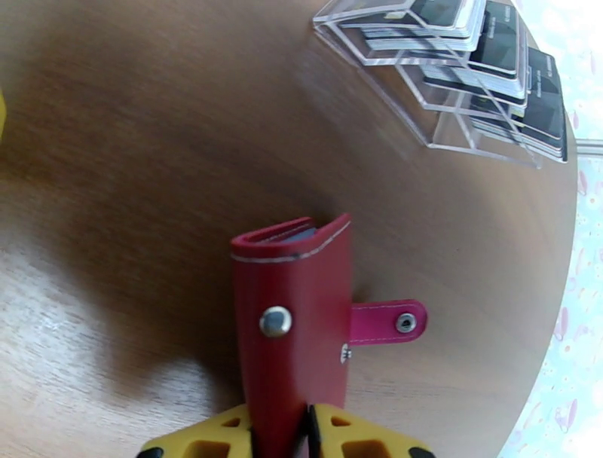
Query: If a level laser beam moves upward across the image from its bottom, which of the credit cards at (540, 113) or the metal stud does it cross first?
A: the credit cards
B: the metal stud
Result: B
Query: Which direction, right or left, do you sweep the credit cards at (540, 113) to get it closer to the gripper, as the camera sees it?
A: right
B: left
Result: B
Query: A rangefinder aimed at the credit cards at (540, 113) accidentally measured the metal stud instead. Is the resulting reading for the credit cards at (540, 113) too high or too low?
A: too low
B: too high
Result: A
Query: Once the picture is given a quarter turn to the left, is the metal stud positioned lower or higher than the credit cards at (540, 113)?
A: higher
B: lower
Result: B
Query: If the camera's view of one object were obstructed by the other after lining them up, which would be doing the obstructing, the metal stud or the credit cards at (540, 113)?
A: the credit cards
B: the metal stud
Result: B
